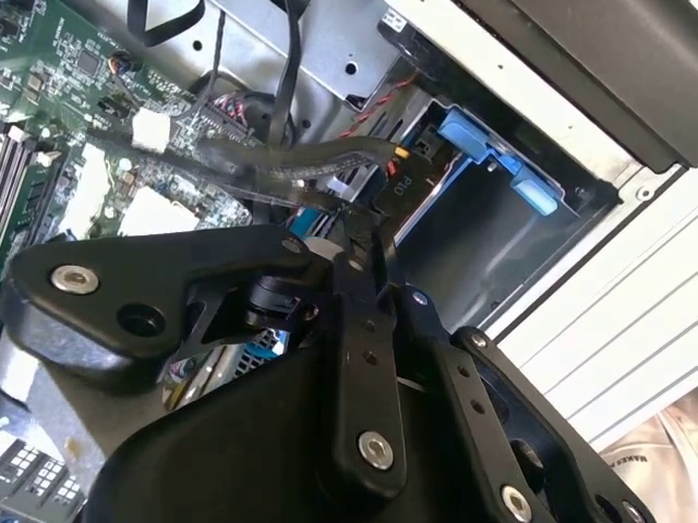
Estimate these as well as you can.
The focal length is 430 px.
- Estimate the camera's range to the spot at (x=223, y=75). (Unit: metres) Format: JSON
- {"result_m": 0.274}
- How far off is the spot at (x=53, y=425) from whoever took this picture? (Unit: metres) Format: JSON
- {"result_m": 0.065}
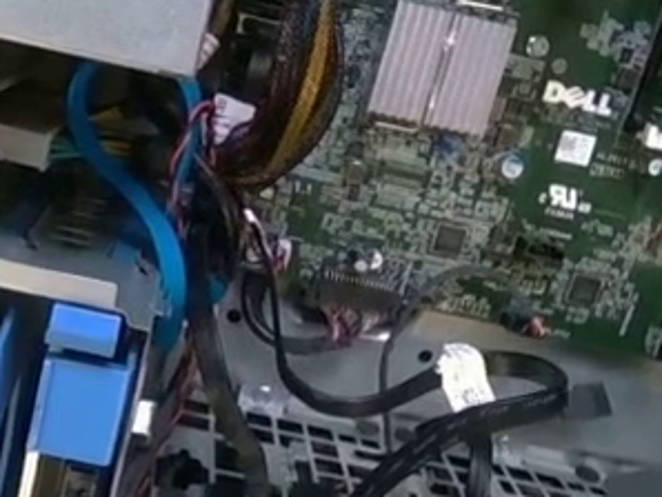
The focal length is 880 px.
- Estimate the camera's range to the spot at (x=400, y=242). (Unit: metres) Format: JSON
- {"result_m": 0.346}
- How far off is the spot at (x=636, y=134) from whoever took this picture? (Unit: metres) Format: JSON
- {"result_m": 0.337}
